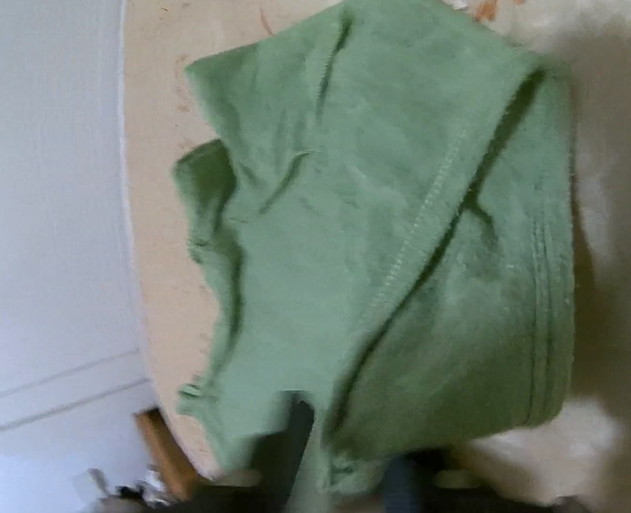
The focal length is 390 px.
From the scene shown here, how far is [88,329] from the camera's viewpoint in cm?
74.5

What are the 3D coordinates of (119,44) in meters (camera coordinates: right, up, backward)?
(-0.354, 0.387, -0.562)

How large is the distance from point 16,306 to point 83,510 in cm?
73.7

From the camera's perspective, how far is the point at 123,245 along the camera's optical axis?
0.74 metres

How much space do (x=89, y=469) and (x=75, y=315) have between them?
1.682 ft

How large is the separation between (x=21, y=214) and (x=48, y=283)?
15.4cm

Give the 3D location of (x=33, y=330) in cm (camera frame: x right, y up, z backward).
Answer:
(-60.3, -13.3, -66.0)

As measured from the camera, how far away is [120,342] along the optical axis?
0.80 meters

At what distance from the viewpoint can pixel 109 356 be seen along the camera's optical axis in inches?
31.05

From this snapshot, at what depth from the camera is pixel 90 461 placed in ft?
2.82

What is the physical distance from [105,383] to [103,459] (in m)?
0.31

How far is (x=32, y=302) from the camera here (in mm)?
648

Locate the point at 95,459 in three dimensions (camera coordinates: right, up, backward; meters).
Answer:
(-0.643, -0.546, -0.870)

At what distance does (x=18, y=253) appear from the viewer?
0.60 meters

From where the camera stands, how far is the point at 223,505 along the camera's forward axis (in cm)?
5.4

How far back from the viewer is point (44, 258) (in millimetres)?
644

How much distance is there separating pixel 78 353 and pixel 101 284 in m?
0.17
